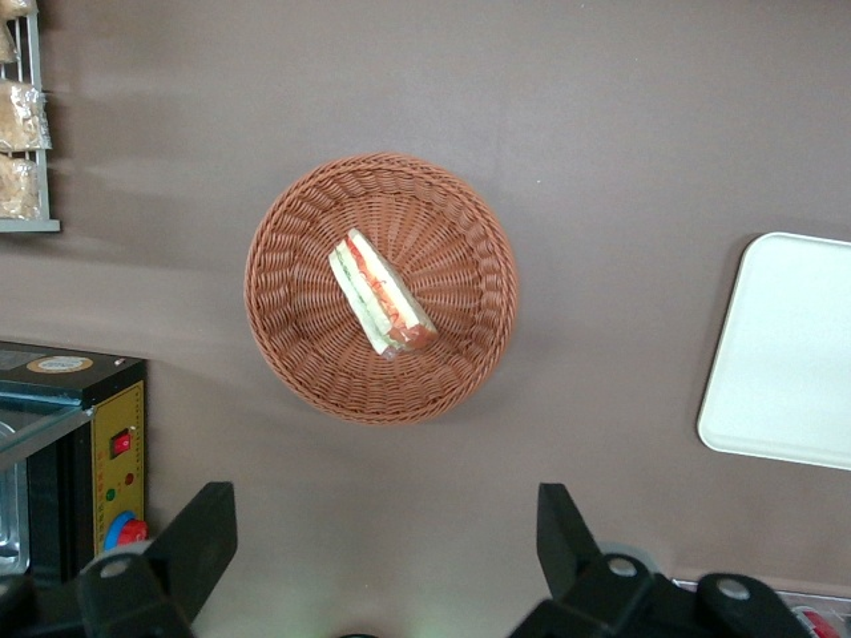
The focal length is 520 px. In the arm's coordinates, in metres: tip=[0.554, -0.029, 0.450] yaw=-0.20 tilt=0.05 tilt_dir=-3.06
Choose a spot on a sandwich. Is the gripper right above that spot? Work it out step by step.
Sandwich: at (396, 326)
Where the gripper would land: (433, 304)
Error right in the image ≈ -0.030 m
Error up in the image ≈ -0.006 m
Image right, in the arm's axes = (cos(yaw), sin(yaw)) = (cos(-0.20), sin(-0.20)) = (0.980, -0.199)
Image up, in the arm's axes = (-sin(yaw), cos(yaw)) = (0.199, 0.980)
Move = error right * image right + error up * image up = -0.030 * (0.980, -0.199) + (-0.006) * (0.199, 0.980) = (-0.031, 0.000) m
New position = tip + move = (0.554, -0.029) + (-0.031, 0.000) = (0.523, -0.029) m
Distance to move = sqrt((-0.031)^2 + 0.000^2) = 0.031 m
Lined up (within 0.02 m)? 0.031 >= 0.02, so no
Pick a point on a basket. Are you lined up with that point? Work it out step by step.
Basket: at (420, 215)
Where the gripper would land: (433, 304)
Error right in the image ≈ -0.013 m
Error up in the image ≈ 0.098 m
Image right, in the arm's axes = (cos(yaw), sin(yaw)) = (cos(-0.20), sin(-0.20)) = (0.980, -0.199)
Image up, in the arm's axes = (-sin(yaw), cos(yaw)) = (0.199, 0.980)
Move = error right * image right + error up * image up = -0.013 * (0.980, -0.199) + 0.098 * (0.199, 0.980) = (0.007, 0.099) m
New position = tip + move = (0.554, -0.029) + (0.007, 0.099) = (0.561, 0.070) m
Distance to move = sqrt(0.007^2 + 0.099^2) = 0.099 m
Lined up (within 0.02 m)? 0.099 >= 0.02, so no
